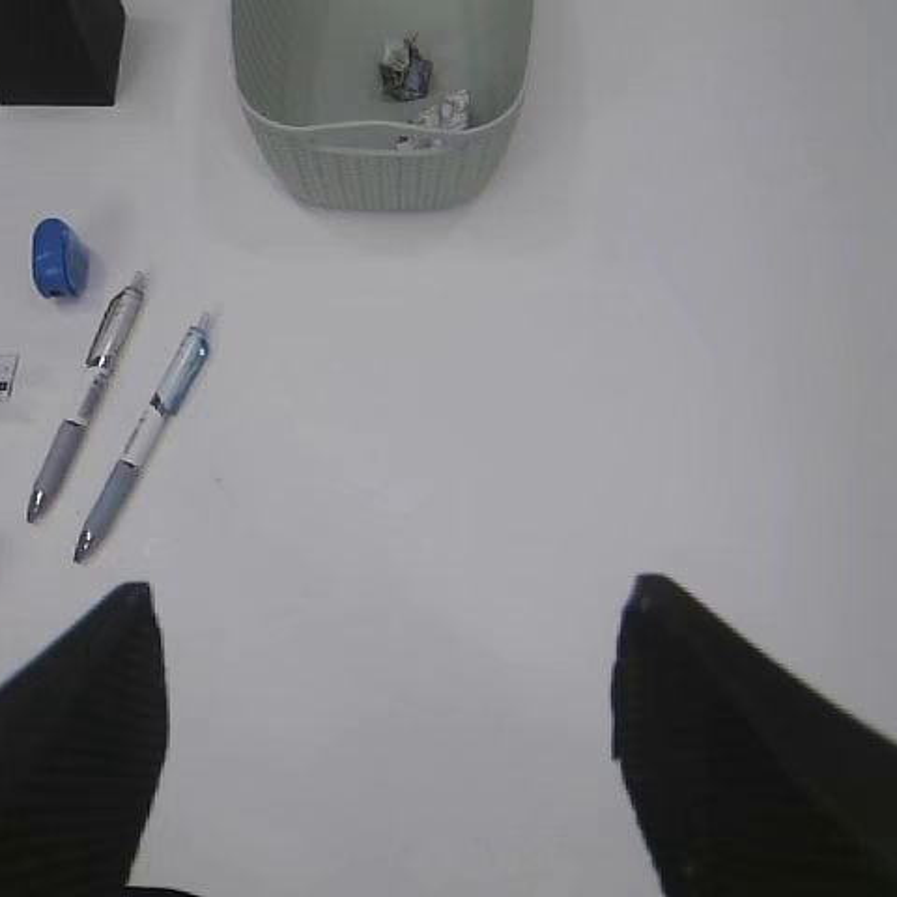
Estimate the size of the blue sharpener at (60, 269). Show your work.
Physical size ~ 4.1 cm
Opposite edges: (60, 221), (60, 296)
Size in the image = 296 - 221 = 75 px
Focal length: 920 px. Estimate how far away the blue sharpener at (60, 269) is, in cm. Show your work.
Depth = focal length * physical size / size in the image = 920 * 4.1 / 75 = 50.3 cm
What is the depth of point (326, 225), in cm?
53.9
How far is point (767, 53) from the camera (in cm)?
57.2
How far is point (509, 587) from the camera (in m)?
0.47
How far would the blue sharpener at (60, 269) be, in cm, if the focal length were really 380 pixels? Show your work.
Depth = focal length * physical size / size in the image = 380 * 4.1 / 75 = 20.8 cm
